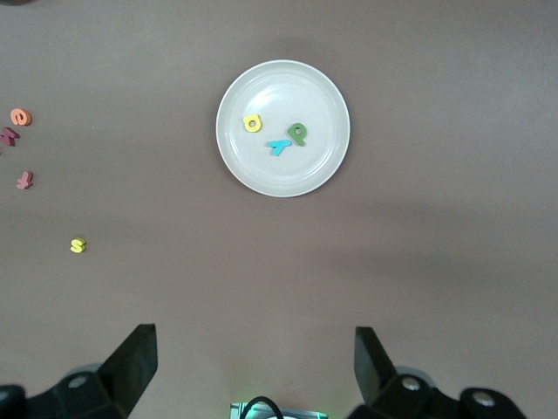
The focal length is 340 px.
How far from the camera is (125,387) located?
0.12 meters

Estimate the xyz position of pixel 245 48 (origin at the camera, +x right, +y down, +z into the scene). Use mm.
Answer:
(-53, -239, 494)

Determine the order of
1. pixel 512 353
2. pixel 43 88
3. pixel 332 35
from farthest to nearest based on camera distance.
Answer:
pixel 512 353 > pixel 43 88 > pixel 332 35

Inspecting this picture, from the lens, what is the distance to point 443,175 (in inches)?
20.87

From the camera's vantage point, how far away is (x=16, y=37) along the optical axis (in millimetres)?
505

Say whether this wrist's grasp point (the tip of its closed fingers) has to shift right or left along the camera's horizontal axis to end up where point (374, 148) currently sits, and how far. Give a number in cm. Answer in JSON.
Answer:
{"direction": "right", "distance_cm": 15.6}

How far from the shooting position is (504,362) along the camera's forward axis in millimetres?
614

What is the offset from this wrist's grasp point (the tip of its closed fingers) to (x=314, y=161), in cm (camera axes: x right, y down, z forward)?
(6.3, -13.6, 36.5)

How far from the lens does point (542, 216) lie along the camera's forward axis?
1.773 ft

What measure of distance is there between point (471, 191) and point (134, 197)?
550 millimetres

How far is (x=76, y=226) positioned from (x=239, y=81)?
1.246 feet

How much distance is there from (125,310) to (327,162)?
45.9 centimetres

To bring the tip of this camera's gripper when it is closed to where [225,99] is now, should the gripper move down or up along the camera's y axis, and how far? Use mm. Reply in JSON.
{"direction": "up", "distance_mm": 222}

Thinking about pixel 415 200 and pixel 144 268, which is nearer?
pixel 415 200

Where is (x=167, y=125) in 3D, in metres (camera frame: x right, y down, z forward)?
(-0.179, -0.135, 0.530)

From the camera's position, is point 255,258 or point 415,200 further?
point 255,258

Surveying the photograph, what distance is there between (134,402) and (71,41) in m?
0.56

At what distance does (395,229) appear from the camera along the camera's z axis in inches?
21.94

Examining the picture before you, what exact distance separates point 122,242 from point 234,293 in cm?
21.7

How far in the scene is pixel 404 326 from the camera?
0.60 meters

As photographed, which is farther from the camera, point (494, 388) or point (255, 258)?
point (494, 388)

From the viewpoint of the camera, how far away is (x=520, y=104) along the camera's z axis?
1.632 ft

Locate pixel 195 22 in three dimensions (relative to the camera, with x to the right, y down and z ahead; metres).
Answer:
(-0.124, -0.274, 0.488)

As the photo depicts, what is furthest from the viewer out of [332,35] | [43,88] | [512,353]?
[512,353]

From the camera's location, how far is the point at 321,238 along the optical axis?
568 mm

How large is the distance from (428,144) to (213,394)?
2.008 ft

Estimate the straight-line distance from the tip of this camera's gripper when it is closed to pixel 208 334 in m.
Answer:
0.52
